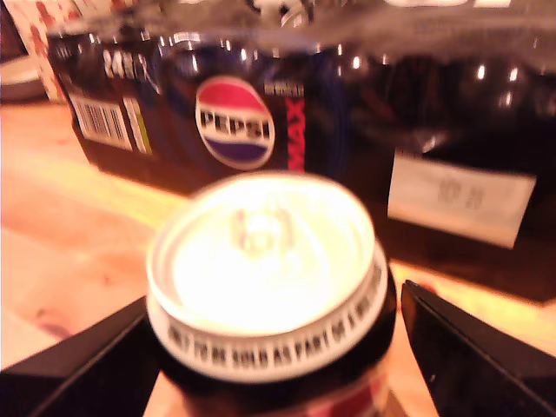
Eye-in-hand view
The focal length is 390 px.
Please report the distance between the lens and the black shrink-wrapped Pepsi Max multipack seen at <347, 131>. About 20.1 cm.
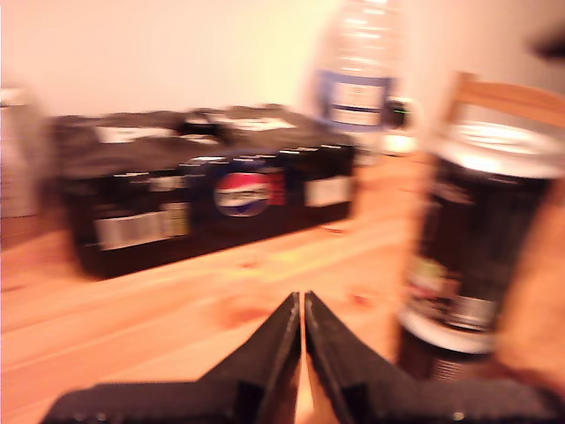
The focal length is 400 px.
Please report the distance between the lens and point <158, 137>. About 51.6 cm.
